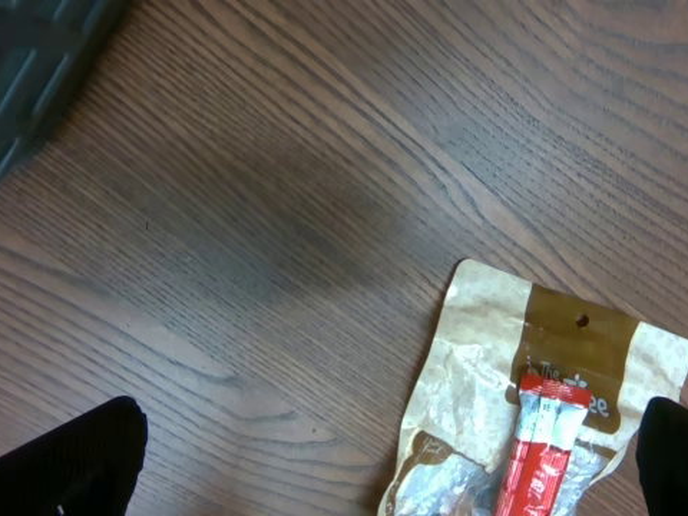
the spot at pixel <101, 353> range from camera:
25.8 centimeters
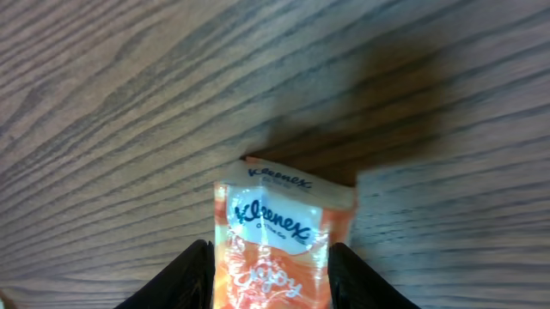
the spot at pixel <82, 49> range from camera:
13.0 centimeters
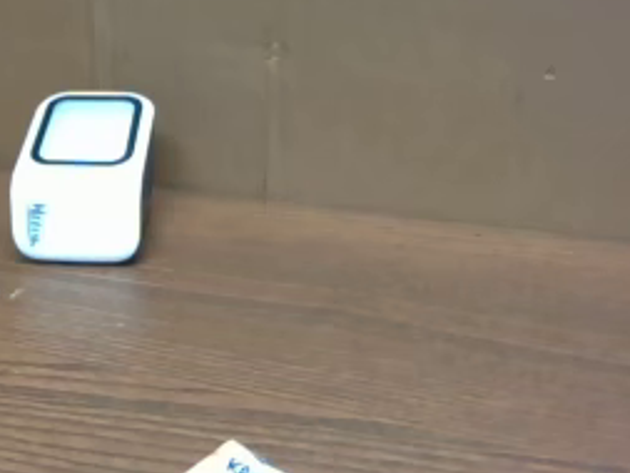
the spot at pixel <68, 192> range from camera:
51.5 centimeters
